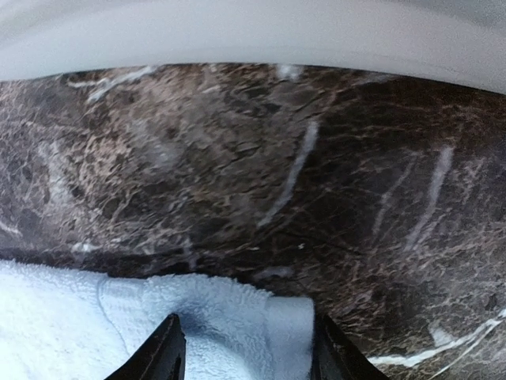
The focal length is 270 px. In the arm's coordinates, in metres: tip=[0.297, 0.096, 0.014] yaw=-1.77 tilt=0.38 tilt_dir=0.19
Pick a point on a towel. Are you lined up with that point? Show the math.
Towel: at (73, 324)
Going straight down, the gripper lands at: (246, 328)
Gap right in the image ~ -0.087 m
Gap up in the image ~ -0.015 m
Image right, in the arm's axes = (cos(yaw), sin(yaw)) = (cos(-1.77), sin(-1.77)) = (-0.198, -0.980)
Image up, in the arm's axes = (-sin(yaw), cos(yaw)) = (0.980, -0.198)
Move = gap right * image right + gap up * image up = -0.087 * (-0.198, -0.980) + (-0.015) * (0.980, -0.198) = (0.003, 0.088) m
Goal = tip + move = (0.297, 0.096) + (0.003, 0.088) = (0.300, 0.184) m
Length of the move = sqrt(0.003**2 + 0.088**2) = 0.088 m
Lined up (within 0.02 m)? 0.088 >= 0.02, so no
